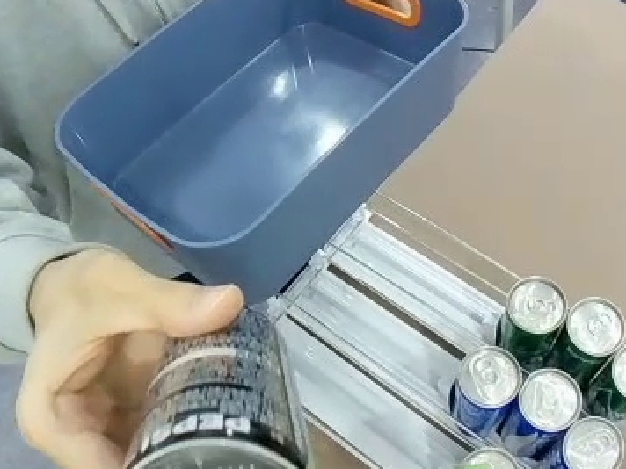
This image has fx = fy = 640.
- How far is point (431, 452) located from the dark beverage can at (218, 448), in mm? Tell me briefly.
- approx 489 mm
- How far would I have to move to get from point (456, 21) to point (398, 320) in a straight line, in mm? Tell me briefly.
- Estimated: 328 mm.
- Does point (612, 9) or the dark beverage can at (218, 448) sit farther from the camera? Answer in a sentence.
- Point (612, 9) sits farther back.
- From point (612, 9), how far is point (57, 86), in mm? Tell me briefly.
- approx 783 mm
- Under 200 mm from the camera, point (431, 452)?
- no
